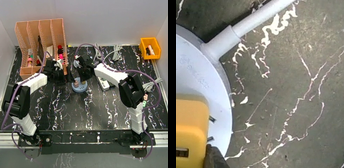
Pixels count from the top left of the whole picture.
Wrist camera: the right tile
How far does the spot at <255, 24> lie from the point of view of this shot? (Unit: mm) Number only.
184

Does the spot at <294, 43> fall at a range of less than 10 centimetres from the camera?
No.

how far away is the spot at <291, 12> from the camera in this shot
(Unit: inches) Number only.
7.4

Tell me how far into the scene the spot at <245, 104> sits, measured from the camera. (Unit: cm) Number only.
19.7

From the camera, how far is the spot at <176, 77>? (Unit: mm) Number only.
157

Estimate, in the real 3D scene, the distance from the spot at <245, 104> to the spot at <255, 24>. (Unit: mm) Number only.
48

